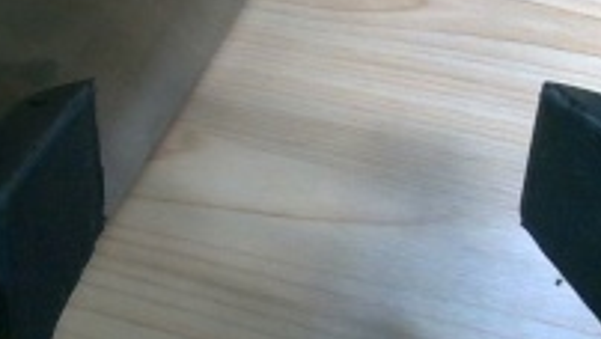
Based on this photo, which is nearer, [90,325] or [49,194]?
[49,194]

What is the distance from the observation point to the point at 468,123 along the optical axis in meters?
0.16

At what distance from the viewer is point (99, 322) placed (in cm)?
13.8

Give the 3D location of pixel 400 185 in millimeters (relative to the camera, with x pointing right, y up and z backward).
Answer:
(23, -3, -155)

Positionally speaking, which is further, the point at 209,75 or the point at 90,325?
the point at 209,75

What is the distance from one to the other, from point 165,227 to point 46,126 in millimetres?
72

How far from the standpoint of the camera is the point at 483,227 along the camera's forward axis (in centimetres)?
15.1

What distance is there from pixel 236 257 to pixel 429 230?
0.04 metres

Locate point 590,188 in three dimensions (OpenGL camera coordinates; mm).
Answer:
(39, -2, -92)

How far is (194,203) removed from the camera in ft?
0.49

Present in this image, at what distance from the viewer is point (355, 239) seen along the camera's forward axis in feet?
0.49

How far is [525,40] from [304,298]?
93 millimetres

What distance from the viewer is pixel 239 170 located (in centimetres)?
15.6

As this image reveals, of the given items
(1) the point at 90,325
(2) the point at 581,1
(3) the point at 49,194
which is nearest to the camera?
(3) the point at 49,194

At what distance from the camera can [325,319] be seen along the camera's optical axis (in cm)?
14.0

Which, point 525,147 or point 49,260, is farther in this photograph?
point 525,147

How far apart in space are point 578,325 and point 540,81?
0.06 meters

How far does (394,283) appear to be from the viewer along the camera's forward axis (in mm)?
144

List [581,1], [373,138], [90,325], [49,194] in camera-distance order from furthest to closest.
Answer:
1. [581,1]
2. [373,138]
3. [90,325]
4. [49,194]

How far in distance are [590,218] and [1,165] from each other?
0.08 metres

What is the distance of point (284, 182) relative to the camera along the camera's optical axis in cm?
15.4

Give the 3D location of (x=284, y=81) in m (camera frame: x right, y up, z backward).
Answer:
(-0.004, 0.023, -0.168)
